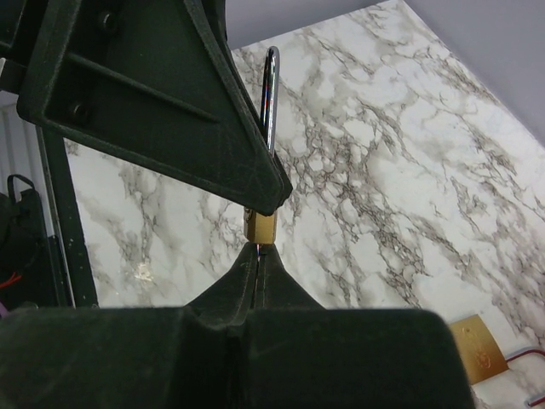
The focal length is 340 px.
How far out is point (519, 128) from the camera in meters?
0.548

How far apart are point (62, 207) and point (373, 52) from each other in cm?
59.8

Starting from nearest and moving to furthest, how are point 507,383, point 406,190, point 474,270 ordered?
point 507,383 < point 474,270 < point 406,190

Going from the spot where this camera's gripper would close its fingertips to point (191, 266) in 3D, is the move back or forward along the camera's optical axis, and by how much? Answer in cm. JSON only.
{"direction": "forward", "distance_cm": 31.1}

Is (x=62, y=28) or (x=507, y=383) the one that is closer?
(x=62, y=28)

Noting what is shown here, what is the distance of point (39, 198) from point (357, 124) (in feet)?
1.688

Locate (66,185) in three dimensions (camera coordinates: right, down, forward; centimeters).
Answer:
(-32.6, -3.3, 51.9)

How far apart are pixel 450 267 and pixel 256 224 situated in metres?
0.416

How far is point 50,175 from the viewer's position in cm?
52.7

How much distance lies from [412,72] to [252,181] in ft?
1.965

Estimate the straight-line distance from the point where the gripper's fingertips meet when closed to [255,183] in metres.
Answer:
0.043

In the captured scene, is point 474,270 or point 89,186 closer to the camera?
point 474,270

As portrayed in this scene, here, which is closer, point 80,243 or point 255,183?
point 255,183

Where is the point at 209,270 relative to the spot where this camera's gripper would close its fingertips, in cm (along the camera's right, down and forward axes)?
(-8.4, 6.8, 30.8)

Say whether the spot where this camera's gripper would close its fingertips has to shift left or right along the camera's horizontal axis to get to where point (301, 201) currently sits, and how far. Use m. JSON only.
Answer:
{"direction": "right", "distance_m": 0.045}

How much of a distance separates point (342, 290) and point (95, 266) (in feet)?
1.119

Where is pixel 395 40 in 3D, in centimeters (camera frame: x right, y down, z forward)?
(23.2, -31.9, 63.7)

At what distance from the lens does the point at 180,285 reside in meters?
0.449

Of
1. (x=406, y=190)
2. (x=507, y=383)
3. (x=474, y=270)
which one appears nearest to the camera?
(x=507, y=383)

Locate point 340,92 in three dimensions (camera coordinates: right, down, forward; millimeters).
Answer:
(115, -199, 584)

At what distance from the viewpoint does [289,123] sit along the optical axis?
55.8cm

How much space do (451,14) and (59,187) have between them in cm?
74.0

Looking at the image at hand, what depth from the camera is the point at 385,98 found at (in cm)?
57.8

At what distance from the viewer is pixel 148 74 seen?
0.112m

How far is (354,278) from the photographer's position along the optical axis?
44.9 cm

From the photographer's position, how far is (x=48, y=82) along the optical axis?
99mm

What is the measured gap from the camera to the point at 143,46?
11.1 centimetres
